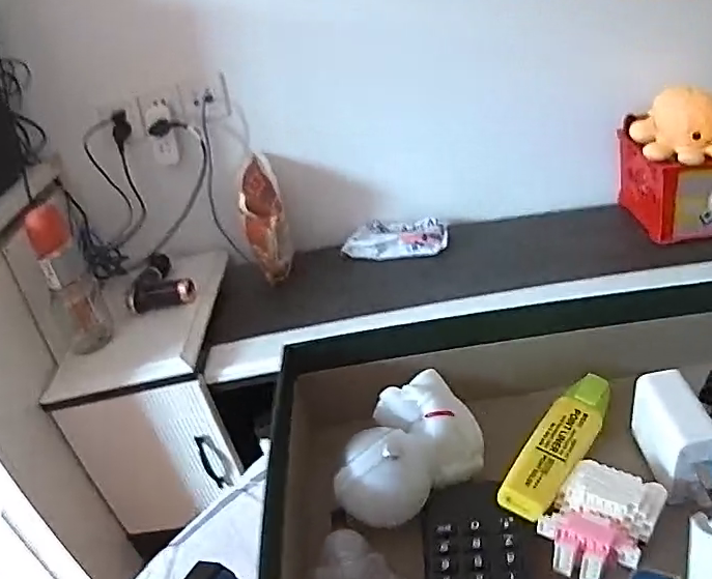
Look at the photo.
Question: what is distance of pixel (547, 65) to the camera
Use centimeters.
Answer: 111.9 cm.

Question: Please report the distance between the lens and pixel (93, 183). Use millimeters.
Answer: 1196 mm.

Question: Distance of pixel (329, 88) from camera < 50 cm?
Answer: No.

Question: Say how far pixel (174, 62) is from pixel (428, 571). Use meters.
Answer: 1.093 m.

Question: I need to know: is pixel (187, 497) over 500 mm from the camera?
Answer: Yes.

